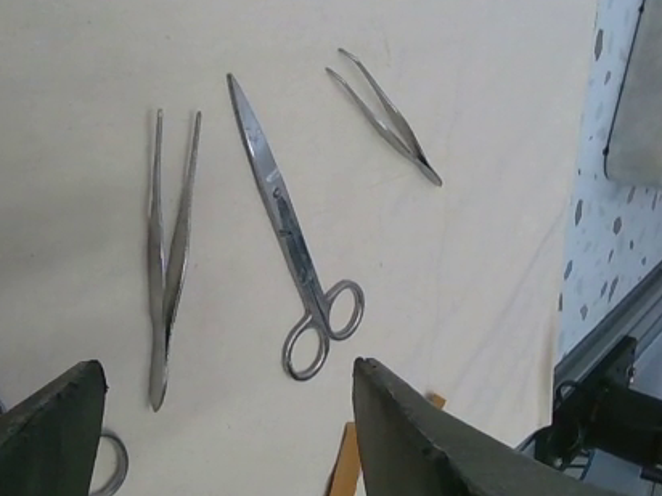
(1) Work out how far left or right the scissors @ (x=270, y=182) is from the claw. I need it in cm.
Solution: 1.1 cm to the right
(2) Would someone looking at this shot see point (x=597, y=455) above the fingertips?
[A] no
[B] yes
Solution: A
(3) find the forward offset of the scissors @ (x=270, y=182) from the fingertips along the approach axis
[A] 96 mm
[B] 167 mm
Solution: A
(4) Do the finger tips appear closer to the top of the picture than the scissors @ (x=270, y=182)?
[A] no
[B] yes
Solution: A
